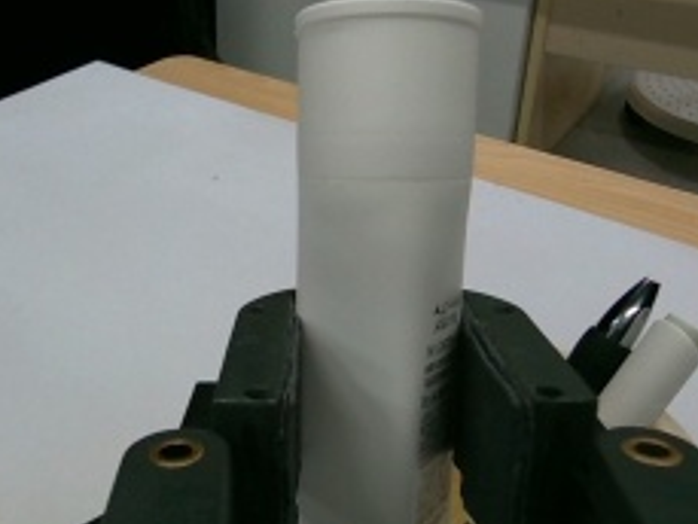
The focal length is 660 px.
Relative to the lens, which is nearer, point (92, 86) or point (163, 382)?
point (163, 382)

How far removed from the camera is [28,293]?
0.35m

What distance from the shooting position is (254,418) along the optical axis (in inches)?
2.73

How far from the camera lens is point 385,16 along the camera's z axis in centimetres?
8.0

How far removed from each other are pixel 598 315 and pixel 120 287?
0.25 metres

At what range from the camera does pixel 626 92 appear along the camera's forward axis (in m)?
1.89

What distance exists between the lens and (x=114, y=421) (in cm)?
27.6

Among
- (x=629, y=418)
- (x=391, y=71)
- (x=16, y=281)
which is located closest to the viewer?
(x=391, y=71)

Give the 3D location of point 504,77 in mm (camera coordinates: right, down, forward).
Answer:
(344, -409, 1518)

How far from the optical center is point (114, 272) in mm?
362

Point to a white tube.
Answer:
(382,315)

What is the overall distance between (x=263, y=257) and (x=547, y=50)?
1274 millimetres

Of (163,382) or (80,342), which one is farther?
(80,342)

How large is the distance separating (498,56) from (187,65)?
100.6 centimetres

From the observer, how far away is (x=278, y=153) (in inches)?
18.50

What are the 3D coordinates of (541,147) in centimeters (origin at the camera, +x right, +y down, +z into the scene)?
(47.0, -27.9, 167.3)

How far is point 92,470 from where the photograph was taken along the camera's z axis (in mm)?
256
